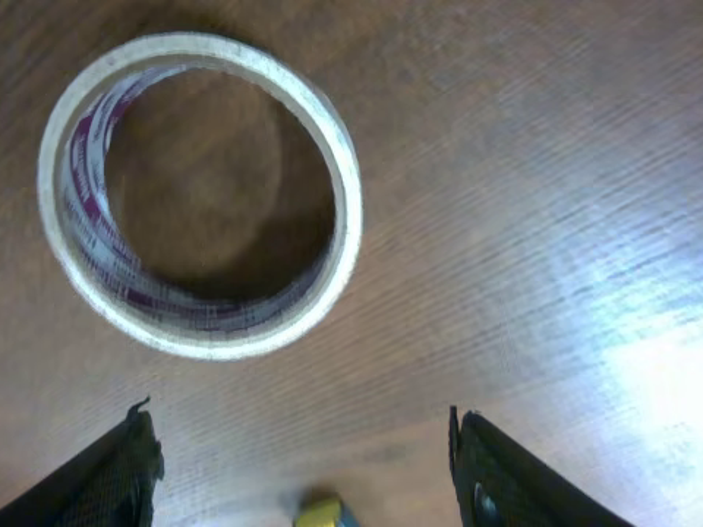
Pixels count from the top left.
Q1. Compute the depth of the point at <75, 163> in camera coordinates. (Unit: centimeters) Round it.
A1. The camera is 13 cm from the point at <75, 163>.

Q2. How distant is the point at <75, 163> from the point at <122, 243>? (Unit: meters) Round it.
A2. It comes to 0.03 m.

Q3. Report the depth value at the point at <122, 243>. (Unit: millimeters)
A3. That's 153 mm.

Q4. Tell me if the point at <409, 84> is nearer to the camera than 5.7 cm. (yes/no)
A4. no

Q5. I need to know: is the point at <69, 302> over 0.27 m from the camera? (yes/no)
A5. no

